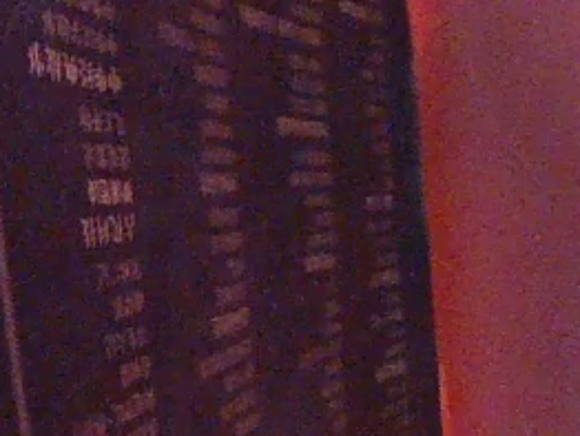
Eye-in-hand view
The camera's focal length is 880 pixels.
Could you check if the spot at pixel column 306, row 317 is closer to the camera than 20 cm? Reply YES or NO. YES
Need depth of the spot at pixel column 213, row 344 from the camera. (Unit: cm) 8.6 cm
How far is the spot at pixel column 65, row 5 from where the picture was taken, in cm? 6.7 cm
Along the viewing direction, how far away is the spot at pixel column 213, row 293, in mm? 88 mm
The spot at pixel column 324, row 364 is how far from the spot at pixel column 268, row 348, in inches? 0.6 in
